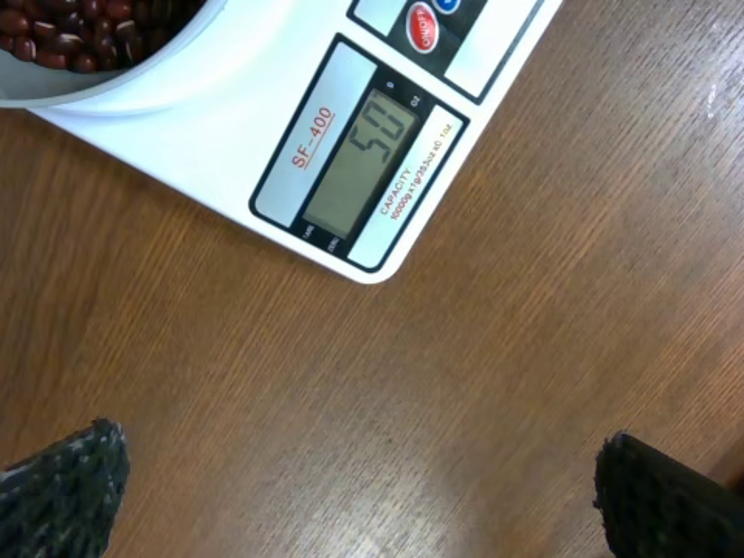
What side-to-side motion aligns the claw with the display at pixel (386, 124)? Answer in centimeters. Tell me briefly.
Around 0.6 cm right.
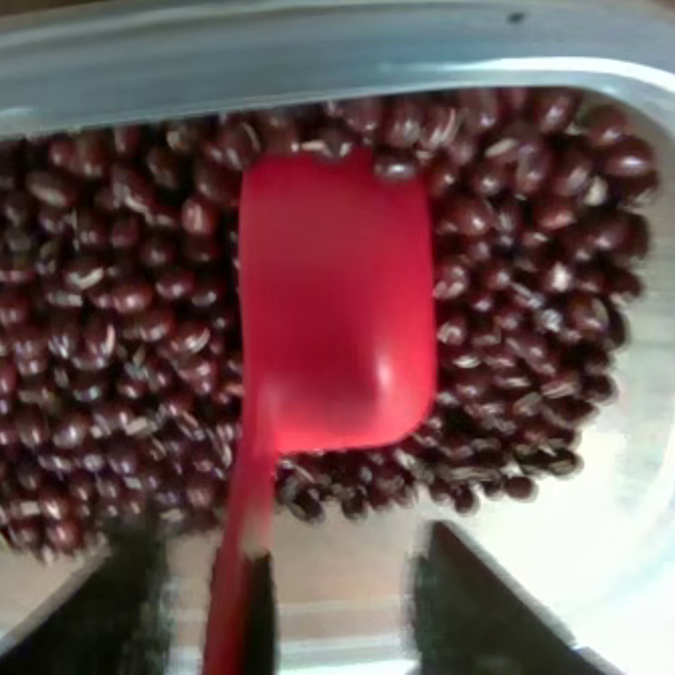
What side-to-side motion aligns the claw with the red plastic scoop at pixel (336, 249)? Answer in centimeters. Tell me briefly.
Around 0.5 cm right.
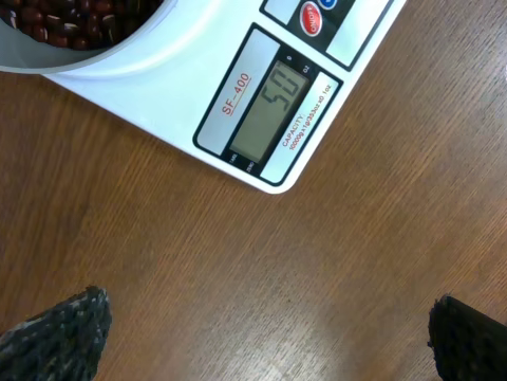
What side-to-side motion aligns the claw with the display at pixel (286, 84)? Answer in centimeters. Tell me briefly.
Around 0.6 cm right.
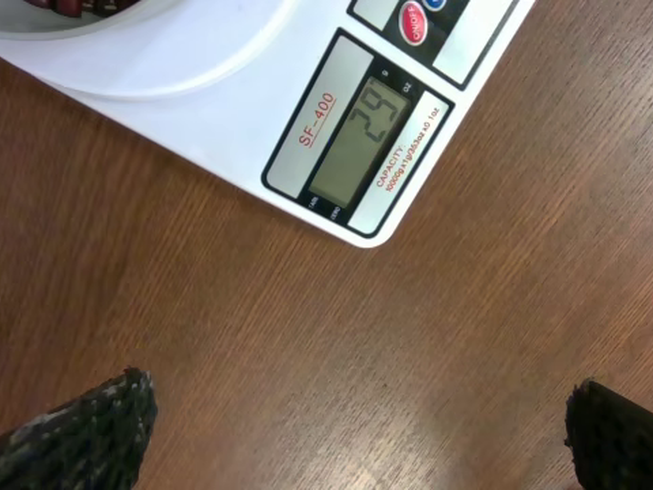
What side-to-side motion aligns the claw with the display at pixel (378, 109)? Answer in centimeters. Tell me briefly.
Around 0.4 cm right.
